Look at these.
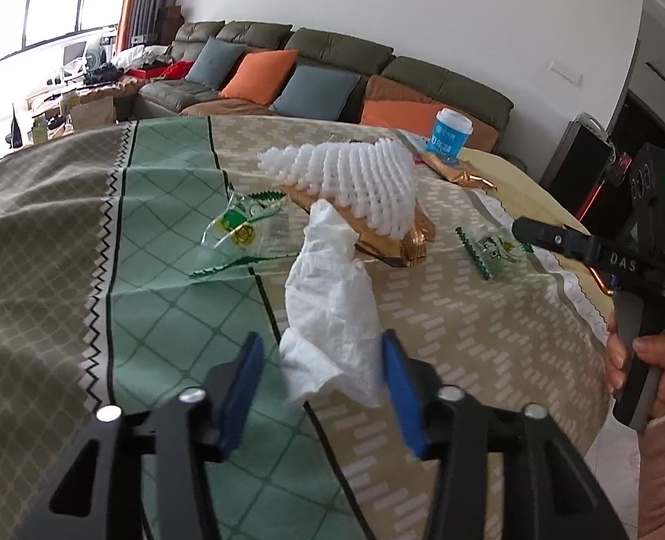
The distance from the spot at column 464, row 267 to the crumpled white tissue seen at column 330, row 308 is 145 millimeters.
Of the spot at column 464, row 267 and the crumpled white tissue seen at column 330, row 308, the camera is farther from the spot at column 464, row 267.
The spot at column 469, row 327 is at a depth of 172 millimeters.
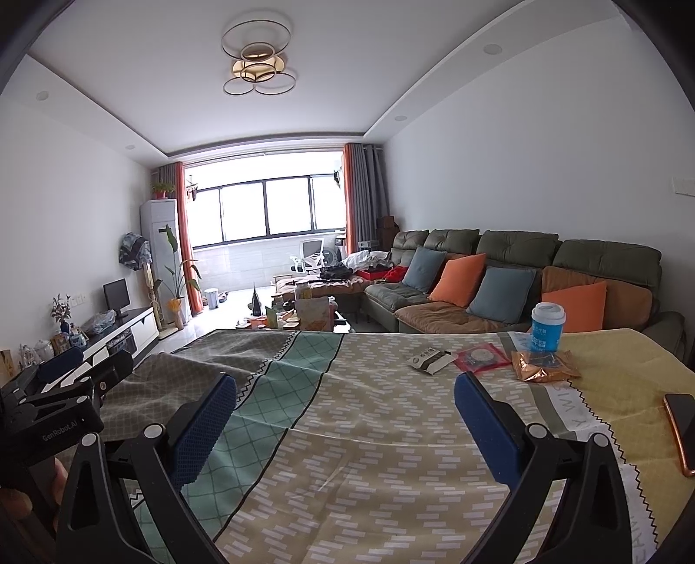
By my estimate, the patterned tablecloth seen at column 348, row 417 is 251 millimeters from the camera.
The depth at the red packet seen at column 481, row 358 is 344 millimeters.
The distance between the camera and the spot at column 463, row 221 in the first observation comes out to 275 millimeters.
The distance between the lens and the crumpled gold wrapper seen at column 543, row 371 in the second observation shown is 259 millimeters.
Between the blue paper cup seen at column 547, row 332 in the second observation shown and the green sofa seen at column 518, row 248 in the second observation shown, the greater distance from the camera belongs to the green sofa.
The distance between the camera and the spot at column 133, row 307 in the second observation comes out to 2363 millimeters.
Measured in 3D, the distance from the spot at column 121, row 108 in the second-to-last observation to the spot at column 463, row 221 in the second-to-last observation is 2234 millimeters.
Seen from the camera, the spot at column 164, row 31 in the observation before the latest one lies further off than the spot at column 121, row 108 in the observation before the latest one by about 447 millimeters.
